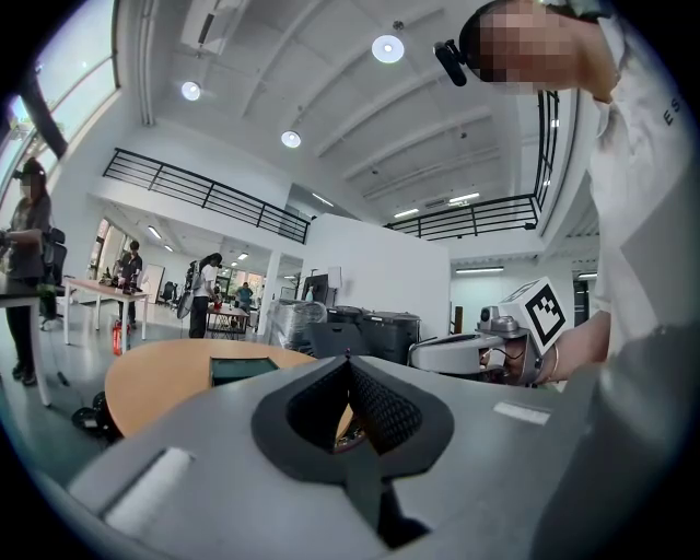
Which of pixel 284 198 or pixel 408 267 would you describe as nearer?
pixel 408 267

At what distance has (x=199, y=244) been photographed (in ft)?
14.31

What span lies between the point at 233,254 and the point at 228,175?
296.3 centimetres

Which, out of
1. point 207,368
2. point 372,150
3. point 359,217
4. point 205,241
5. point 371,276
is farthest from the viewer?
point 359,217

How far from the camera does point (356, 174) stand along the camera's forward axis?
19.100 ft

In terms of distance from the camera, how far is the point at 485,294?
351.8cm

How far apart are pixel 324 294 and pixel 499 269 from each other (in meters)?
4.23

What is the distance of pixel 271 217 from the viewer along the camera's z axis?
14.546ft

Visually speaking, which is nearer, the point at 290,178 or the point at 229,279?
the point at 290,178

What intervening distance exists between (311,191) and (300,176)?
27.13 inches

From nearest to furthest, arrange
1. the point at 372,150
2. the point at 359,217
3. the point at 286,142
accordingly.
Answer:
the point at 286,142 < the point at 372,150 < the point at 359,217

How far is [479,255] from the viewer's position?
3.15 metres

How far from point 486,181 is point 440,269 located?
5.90 m

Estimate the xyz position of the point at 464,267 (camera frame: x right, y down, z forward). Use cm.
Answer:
(312.6, -30.7, 400.8)

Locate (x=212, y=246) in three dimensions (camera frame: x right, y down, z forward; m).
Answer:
(-4.605, -1.072, 4.549)

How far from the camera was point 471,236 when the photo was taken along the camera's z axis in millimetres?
3298

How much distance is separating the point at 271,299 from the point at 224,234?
2.05 meters

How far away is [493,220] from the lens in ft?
10.01

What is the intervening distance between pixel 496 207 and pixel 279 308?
4997 mm

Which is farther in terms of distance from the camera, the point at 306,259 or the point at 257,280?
the point at 257,280

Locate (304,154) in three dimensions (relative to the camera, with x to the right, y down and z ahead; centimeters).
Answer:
(-164.1, -446.0, 501.3)

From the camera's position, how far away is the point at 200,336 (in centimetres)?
193.8

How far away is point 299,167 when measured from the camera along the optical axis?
491.9cm
